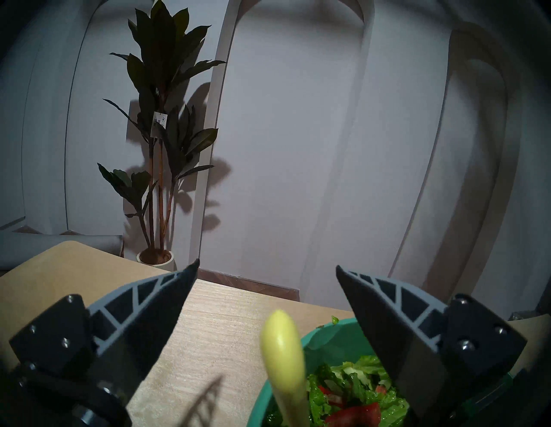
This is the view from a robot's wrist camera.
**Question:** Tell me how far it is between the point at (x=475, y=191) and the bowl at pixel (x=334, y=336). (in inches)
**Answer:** 73.5in

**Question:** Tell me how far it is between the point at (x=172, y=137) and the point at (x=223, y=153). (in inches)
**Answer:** 14.4in

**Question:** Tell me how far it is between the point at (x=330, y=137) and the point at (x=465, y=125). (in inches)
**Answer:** 39.1in

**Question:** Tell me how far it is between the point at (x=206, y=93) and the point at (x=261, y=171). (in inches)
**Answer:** 21.8in

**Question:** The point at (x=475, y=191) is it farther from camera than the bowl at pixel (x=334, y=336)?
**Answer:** yes

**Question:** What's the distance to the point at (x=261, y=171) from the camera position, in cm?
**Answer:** 136.8cm

